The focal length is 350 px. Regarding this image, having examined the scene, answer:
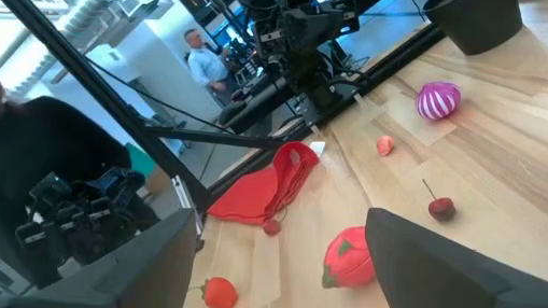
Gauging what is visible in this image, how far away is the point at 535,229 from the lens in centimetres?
26.9

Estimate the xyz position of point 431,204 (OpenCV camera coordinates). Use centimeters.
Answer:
(14.8, 4.7, 33.7)

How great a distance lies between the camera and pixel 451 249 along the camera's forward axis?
0.078 m

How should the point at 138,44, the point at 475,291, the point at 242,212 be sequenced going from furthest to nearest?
1. the point at 138,44
2. the point at 242,212
3. the point at 475,291

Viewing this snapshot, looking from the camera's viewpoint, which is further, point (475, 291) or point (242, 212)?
point (242, 212)

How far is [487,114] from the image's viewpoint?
1.377 feet

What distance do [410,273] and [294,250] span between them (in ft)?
1.246

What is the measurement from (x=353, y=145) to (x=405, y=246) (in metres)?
0.509

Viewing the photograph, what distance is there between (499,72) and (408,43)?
0.997 ft

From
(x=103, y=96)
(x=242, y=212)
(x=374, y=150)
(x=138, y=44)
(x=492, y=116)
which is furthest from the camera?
(x=138, y=44)

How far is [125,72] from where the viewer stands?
4596 mm

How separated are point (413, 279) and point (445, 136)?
400 mm

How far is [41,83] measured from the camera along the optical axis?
14.026 ft

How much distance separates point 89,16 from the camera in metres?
4.431

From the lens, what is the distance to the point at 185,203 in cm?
75.5

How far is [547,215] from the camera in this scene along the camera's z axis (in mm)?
273

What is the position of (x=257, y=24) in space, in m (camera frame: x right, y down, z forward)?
(-0.026, -0.199, 0.538)

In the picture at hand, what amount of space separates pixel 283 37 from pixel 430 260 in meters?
0.521

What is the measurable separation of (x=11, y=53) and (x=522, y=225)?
5.224 metres

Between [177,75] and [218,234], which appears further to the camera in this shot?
[177,75]

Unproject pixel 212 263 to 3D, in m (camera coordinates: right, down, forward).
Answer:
(-0.103, 0.182, 0.572)

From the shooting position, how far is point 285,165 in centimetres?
63.4

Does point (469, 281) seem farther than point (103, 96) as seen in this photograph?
No
